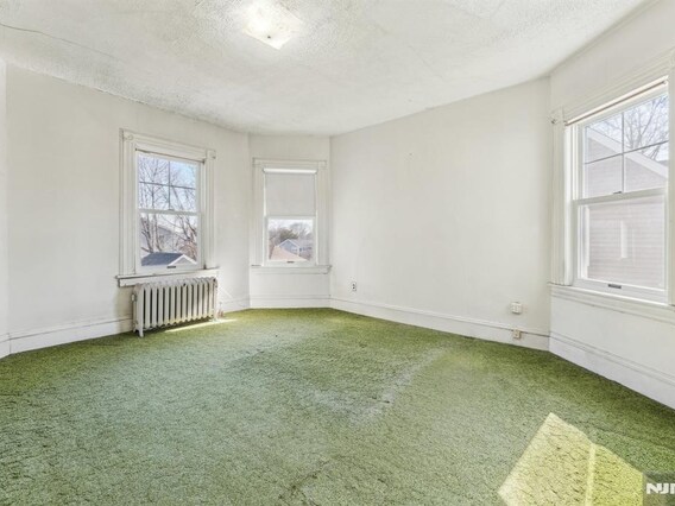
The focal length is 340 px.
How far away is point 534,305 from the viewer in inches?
131

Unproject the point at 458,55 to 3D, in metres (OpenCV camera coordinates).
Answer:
(1.03, -1.68, 2.85)

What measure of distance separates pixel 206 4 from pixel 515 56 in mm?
2473

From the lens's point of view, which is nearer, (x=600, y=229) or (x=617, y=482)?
(x=617, y=482)

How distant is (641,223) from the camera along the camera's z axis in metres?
2.47

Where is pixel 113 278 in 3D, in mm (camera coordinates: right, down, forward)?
(-2515, 288, 3764)

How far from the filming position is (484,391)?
93.8 inches

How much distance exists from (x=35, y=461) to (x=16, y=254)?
94.9 inches

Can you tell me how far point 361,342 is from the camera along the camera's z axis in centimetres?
351

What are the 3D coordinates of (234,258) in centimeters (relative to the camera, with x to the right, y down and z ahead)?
(-151, 8, 494)

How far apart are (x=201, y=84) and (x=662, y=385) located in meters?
4.53

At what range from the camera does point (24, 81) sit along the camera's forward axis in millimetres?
3158

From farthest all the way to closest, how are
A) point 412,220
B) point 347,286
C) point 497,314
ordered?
point 347,286 > point 412,220 > point 497,314

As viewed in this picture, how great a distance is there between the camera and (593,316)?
2.73 metres

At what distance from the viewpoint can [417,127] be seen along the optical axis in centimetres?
420

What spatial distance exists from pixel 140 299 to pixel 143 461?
253 cm

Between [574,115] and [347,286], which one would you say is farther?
[347,286]

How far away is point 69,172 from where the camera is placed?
344 centimetres

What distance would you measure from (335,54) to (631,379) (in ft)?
11.0

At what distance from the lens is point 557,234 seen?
311 cm

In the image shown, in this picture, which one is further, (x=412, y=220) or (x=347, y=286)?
(x=347, y=286)

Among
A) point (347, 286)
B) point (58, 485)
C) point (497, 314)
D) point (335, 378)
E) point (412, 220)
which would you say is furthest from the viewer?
point (347, 286)

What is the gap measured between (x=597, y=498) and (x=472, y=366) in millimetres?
1479
